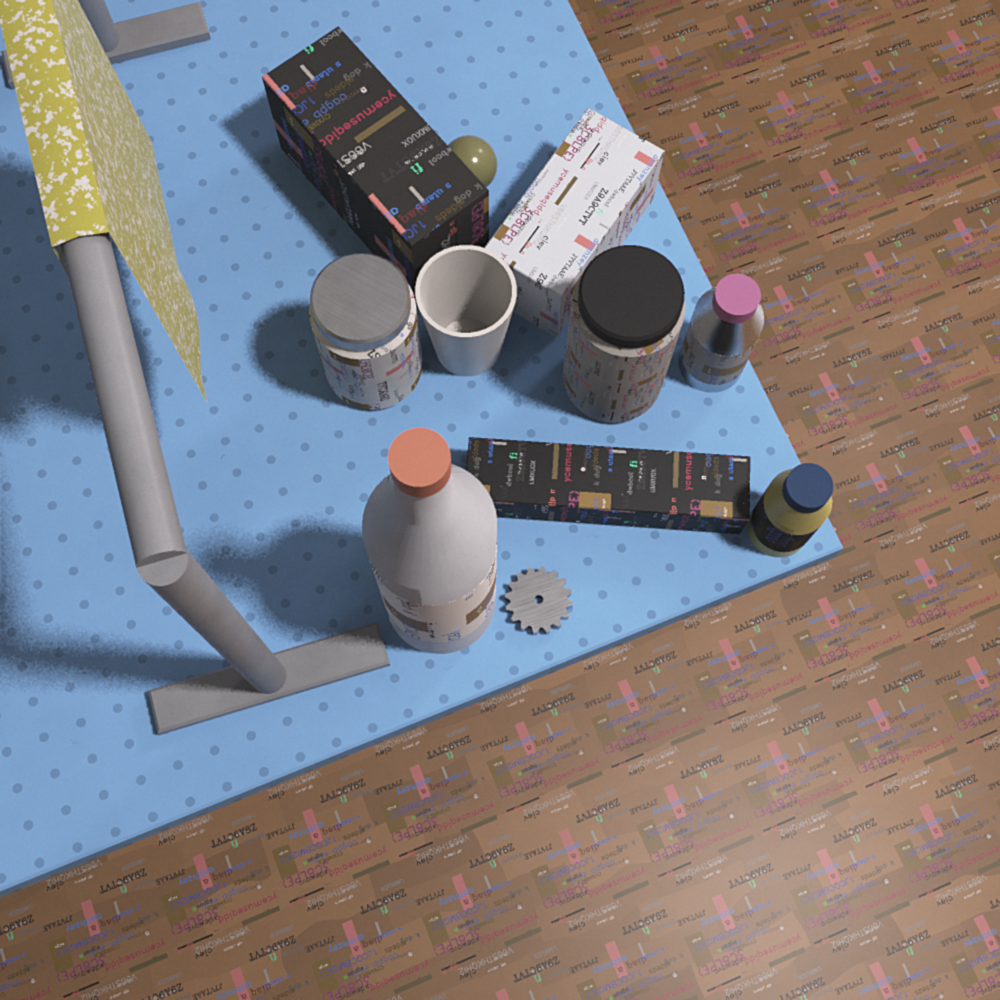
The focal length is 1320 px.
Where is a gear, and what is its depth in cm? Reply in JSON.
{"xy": [543, 591], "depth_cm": 91.2}
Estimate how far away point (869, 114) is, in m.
2.114
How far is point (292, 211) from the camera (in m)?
1.010
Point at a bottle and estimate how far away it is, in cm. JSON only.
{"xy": [432, 545], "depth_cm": 70.2}
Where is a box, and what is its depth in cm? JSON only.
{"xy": [575, 215], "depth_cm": 93.2}
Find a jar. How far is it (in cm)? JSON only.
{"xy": [622, 332], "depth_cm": 82.5}
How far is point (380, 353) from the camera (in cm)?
86.9
